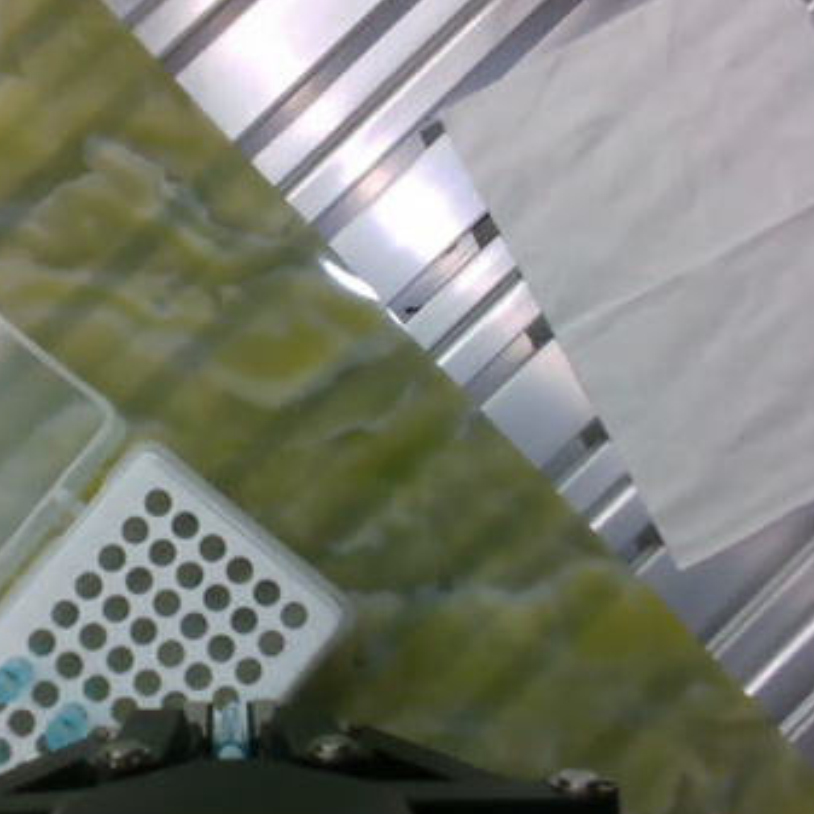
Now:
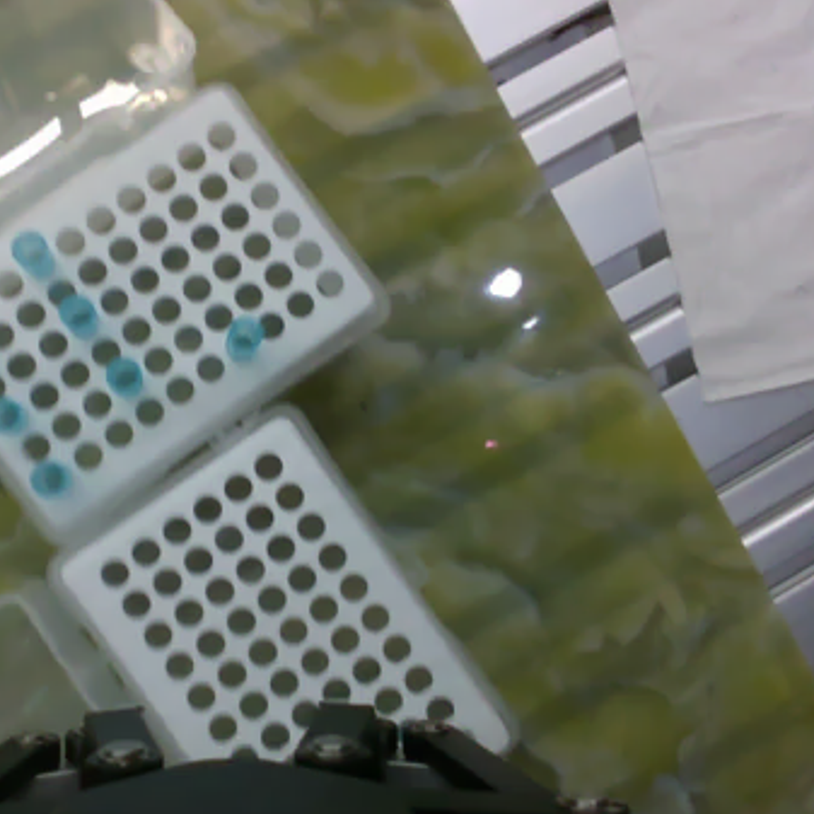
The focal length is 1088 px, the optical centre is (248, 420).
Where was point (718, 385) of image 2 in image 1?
[688, 551]
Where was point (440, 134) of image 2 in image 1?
[363, 384]
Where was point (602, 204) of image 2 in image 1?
[532, 408]
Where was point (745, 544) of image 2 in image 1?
[749, 694]
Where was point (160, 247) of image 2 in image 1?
[126, 623]
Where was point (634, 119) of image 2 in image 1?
[542, 319]
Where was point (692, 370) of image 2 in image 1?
[659, 542]
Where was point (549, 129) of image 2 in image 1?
[463, 350]
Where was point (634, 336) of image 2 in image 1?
[595, 525]
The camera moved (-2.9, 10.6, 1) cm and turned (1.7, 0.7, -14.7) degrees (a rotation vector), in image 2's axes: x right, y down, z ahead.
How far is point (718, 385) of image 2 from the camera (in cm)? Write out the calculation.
In image 1: (688, 551)
Lens distortion: small
Corrected for the turn = (688, 551) rotated by (-1.7, -0.7, 14.7) degrees = (623, 689)
Disparity in y = 689 − 385 = 304 px
Pixels from centre = 689 − 420 = 269 px
Depth = (focal length × move down − pixels from centre × move ahead) / disparity = (1088 × 10.6 − 269 × 1) / 304 = (11532.8 − 269) / 304 = 11263.8 / 304 = 37.1 cm
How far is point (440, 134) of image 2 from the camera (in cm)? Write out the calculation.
In image 1: (363, 384)
Lens distortion: small
Corrected for the turn = (363, 384) rotated by (-1.7, -0.7, 14.7) degrees = (351, 445)
Disparity in y = 445 − 134 = 311 px
Pixels from centre = 445 − 420 = 25 px
Depth = (focal length × move down − pixels from centre × move ahead) / disparity = (1088 × 10.6 − 25 × 1) / 311 = (11532.8 − 25) / 311 = 11507.8 / 311 = 37.0 cm
